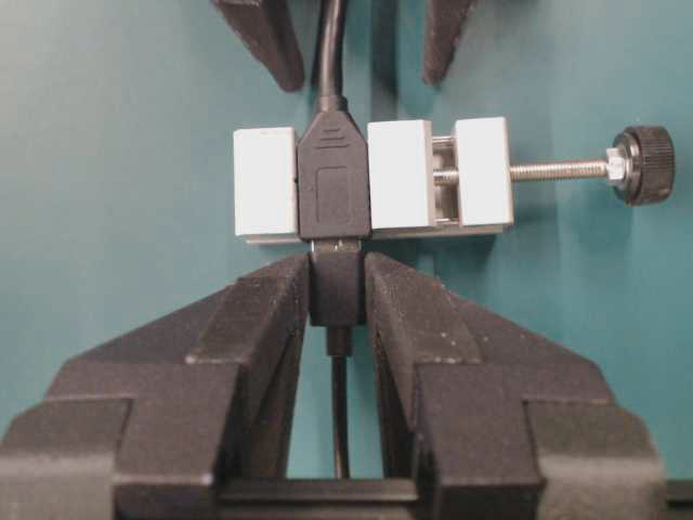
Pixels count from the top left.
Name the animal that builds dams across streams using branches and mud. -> the beaver
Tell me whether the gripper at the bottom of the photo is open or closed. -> It is closed on a small black connector.
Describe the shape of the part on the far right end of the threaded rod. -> It is a short, round cylinder with ridged sides.
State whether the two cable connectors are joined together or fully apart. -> joined together
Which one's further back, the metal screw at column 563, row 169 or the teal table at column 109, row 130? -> Of the metal screw at column 563, row 169 and the teal table at column 109, row 130, the more distant from the viewpoint is the teal table.
